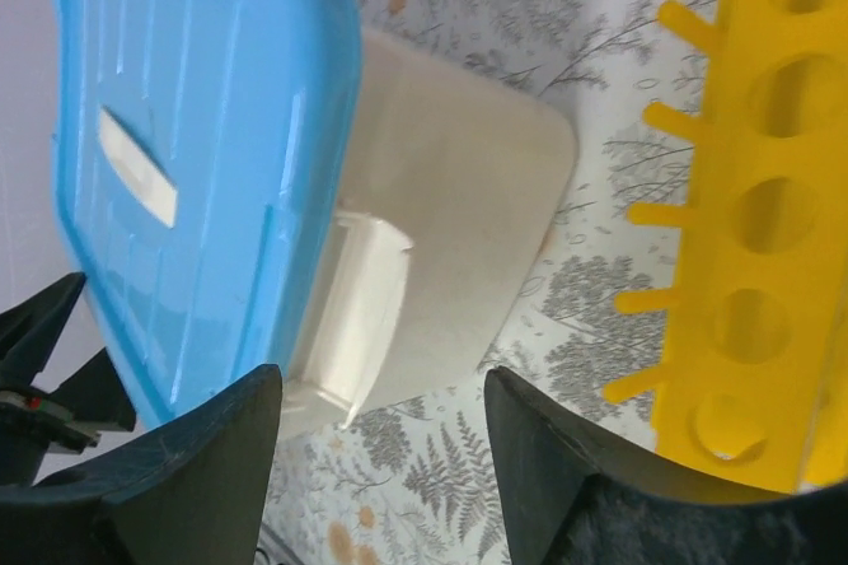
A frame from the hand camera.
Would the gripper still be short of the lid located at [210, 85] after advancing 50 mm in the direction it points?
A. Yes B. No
A
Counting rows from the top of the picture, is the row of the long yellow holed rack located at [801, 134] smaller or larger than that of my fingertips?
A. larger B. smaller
B
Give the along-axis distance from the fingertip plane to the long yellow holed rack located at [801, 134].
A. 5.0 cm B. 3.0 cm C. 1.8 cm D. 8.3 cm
A
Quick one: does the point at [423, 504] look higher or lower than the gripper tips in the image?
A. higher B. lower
B
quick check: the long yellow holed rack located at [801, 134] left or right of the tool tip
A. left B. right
B
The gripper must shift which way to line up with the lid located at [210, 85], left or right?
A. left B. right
A
